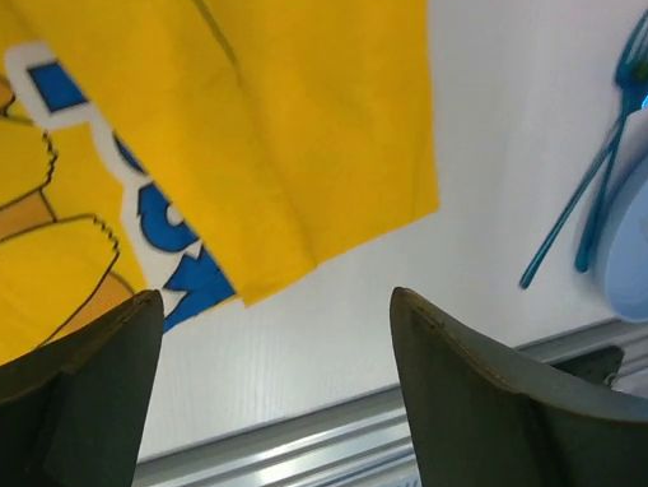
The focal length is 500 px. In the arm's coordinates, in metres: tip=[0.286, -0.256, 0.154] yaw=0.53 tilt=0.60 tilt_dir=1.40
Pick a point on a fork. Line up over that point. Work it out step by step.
Fork: pixel (644, 42)
Going straight down, the gripper lands at: (177, 177)
Error right in the picture: about 0.345 m
Error up in the picture: about 0.055 m
Picture right, in the arm's axes = (cos(yaw), sin(yaw)) = (cos(0.53), sin(0.53)) = (0.863, 0.506)
Picture up, in the arm's axes = (-sin(yaw), cos(yaw)) = (-0.506, 0.863)
Move = error right * picture right + error up * picture up = 0.345 * (0.863, 0.506) + 0.055 * (-0.506, 0.863) = (0.270, 0.222) m
New position = tip + move = (0.286, -0.256) + (0.270, 0.222) = (0.556, -0.034) m
Distance to move = sqrt(0.270^2 + 0.222^2) = 0.350 m
Lined up before moving (within 0.02 m)? 0.350 >= 0.02, so no
